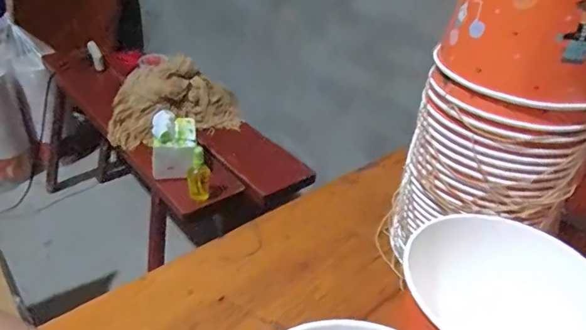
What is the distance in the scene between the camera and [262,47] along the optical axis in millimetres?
1300

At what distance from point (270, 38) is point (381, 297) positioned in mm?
932

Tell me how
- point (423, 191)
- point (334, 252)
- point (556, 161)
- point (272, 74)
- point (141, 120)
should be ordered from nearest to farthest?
point (556, 161)
point (423, 191)
point (334, 252)
point (141, 120)
point (272, 74)

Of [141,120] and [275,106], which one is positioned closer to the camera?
[141,120]

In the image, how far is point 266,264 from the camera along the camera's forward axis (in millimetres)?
539

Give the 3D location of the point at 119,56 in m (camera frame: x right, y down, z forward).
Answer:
(-0.610, -0.383, 1.560)

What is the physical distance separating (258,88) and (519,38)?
107.9cm

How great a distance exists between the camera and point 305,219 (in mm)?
608

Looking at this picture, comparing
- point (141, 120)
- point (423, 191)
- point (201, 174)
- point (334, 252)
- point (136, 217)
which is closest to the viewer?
point (423, 191)

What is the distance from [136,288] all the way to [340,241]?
0.254 metres

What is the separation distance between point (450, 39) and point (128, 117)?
0.891 meters

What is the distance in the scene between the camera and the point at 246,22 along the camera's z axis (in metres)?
1.258

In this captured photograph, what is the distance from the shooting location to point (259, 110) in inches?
56.46

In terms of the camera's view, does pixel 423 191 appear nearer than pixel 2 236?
Yes

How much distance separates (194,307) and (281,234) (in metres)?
0.153

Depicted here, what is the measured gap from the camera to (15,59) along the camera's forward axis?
5.394 ft

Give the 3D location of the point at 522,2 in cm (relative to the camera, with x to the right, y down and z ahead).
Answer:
(18.5, -13.0, 35.7)

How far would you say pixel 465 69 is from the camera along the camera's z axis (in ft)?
1.326

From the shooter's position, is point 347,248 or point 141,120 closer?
point 347,248

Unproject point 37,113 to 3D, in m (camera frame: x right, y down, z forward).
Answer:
(-0.948, -0.190, 1.649)

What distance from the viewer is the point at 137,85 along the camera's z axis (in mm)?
1135

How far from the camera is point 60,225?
5.523 feet

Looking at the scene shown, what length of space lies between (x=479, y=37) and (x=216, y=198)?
0.696 metres
